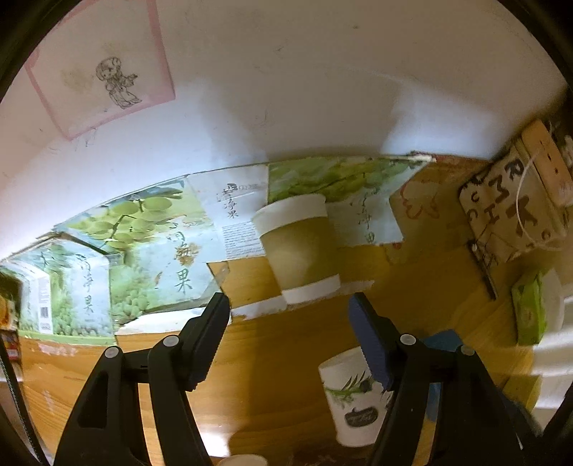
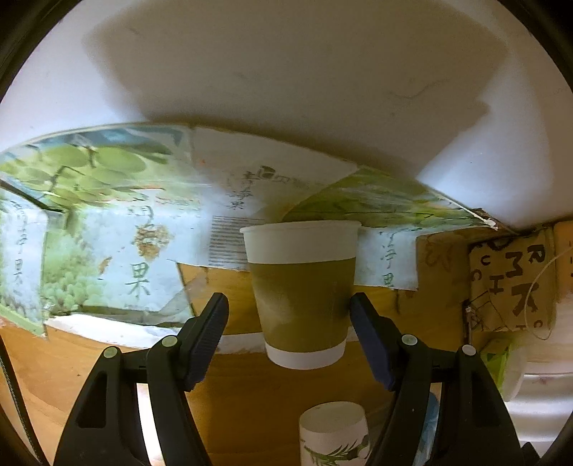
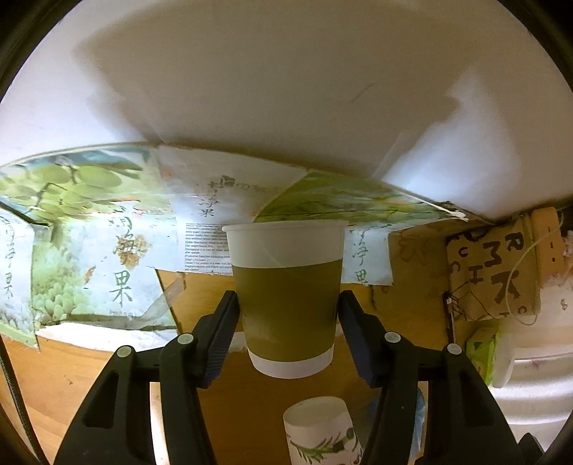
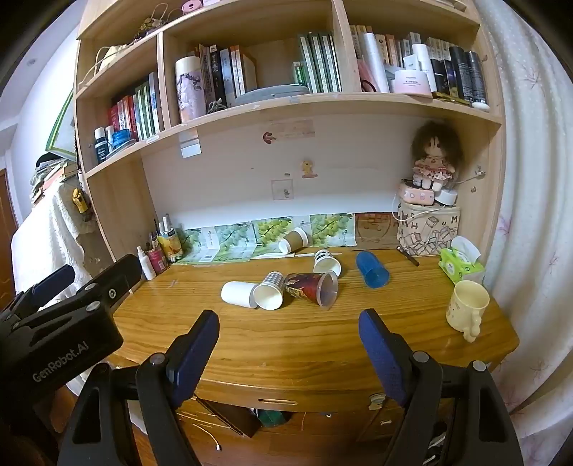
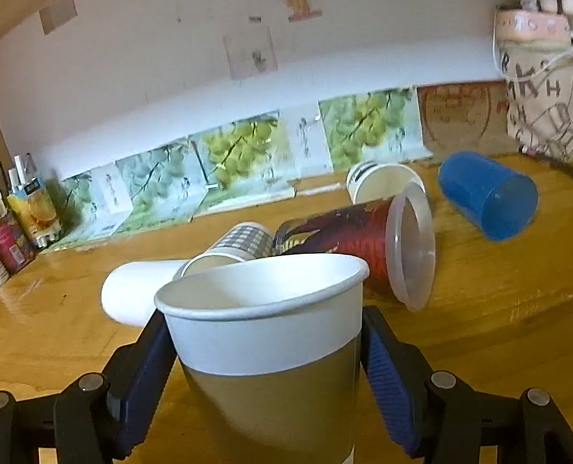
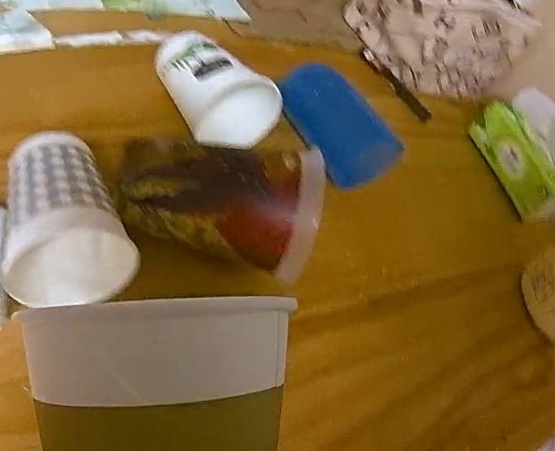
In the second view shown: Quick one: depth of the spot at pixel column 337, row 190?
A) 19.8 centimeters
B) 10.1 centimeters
B) 10.1 centimeters
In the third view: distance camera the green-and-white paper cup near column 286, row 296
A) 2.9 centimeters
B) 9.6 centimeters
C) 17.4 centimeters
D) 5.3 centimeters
B) 9.6 centimeters
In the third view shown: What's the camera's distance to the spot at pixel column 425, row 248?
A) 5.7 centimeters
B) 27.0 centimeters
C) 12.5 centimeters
B) 27.0 centimeters
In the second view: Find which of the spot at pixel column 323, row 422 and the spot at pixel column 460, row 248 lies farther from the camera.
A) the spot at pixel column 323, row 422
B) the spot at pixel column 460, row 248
B) the spot at pixel column 460, row 248
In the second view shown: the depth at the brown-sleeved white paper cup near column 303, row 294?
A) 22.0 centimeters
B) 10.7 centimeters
B) 10.7 centimeters
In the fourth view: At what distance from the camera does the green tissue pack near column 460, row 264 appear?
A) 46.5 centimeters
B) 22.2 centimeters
A) 46.5 centimeters
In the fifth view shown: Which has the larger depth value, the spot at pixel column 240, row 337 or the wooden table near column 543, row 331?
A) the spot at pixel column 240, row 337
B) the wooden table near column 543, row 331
B) the wooden table near column 543, row 331
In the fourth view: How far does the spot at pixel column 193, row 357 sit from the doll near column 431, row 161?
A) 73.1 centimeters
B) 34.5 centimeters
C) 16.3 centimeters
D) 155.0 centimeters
A) 73.1 centimeters
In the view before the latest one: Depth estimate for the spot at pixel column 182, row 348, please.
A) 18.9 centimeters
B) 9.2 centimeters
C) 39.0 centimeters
B) 9.2 centimeters
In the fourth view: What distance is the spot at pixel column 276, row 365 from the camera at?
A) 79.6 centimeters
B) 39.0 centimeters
B) 39.0 centimeters
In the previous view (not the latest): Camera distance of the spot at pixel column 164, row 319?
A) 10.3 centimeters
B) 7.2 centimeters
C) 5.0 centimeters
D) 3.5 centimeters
A) 10.3 centimeters
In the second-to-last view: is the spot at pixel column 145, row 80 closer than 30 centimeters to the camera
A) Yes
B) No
B) No
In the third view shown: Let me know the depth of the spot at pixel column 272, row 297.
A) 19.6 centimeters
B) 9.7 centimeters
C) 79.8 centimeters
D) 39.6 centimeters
B) 9.7 centimeters
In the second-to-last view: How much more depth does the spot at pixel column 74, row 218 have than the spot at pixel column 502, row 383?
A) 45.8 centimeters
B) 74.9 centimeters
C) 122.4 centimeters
A) 45.8 centimeters
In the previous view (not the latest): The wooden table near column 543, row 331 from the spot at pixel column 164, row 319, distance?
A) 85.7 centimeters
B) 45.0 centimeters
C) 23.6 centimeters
C) 23.6 centimeters
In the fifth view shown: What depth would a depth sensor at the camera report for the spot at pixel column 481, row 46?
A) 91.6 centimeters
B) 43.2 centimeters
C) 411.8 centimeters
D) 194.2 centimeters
B) 43.2 centimeters
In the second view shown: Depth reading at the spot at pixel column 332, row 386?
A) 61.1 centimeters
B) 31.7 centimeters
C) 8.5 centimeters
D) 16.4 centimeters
D) 16.4 centimeters
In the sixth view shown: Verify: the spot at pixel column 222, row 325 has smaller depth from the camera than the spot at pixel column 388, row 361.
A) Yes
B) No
A) Yes
